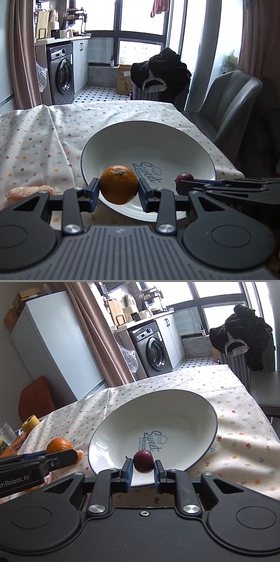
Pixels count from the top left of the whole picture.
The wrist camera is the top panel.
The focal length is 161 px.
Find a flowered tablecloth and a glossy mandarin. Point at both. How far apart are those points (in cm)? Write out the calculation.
Flowered tablecloth: at (13, 146), depth ≈ 27.5 cm
Glossy mandarin: at (118, 184), depth ≈ 13.4 cm
Offset across the image ≈ 21.6 cm
Depth offset = 27.5 - 13.4 = 14.1 cm
Straight-line distance = √(offset across the image² + depth offset²) = √(21.6² + 14.1²) = 25.8 cm
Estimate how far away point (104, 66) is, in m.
2.531
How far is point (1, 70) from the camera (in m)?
0.747
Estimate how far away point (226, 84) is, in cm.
87.6
